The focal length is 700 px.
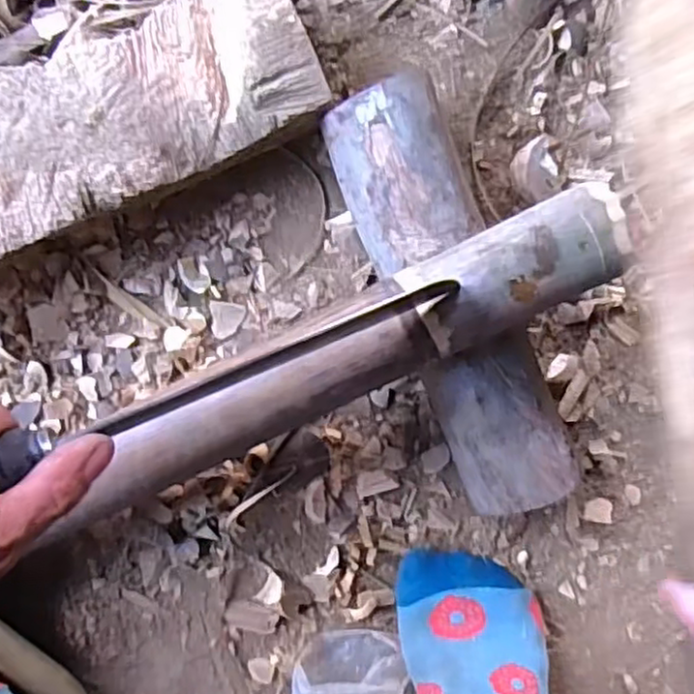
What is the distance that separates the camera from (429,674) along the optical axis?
45.1 cm

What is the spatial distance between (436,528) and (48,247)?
32.3 centimetres

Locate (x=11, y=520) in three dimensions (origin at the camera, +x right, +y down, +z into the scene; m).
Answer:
(-0.132, 0.068, 0.264)

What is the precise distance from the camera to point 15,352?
453mm

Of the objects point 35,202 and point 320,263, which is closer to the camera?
point 35,202

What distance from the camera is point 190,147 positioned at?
421mm

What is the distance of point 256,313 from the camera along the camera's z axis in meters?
0.471

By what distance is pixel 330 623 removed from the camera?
19.16 inches

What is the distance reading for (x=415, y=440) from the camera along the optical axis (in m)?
0.483

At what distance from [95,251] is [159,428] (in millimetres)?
139

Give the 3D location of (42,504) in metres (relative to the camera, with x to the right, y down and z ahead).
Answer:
(-0.122, 0.063, 0.270)

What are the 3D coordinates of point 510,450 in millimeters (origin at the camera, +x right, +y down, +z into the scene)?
(100, 64, 431)

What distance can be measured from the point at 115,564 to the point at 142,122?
28.8 cm

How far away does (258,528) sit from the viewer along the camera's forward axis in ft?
1.578

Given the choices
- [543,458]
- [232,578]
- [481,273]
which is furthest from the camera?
[232,578]

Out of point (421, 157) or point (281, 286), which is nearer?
point (421, 157)

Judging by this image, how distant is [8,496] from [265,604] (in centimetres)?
25.4

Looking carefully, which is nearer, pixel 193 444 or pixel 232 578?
pixel 193 444

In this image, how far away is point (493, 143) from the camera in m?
0.475

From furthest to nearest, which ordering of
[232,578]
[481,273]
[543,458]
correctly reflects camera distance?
[232,578]
[543,458]
[481,273]

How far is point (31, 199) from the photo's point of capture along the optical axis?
40.0 centimetres

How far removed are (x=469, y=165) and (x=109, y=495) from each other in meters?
0.309

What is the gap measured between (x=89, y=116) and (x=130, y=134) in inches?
0.96
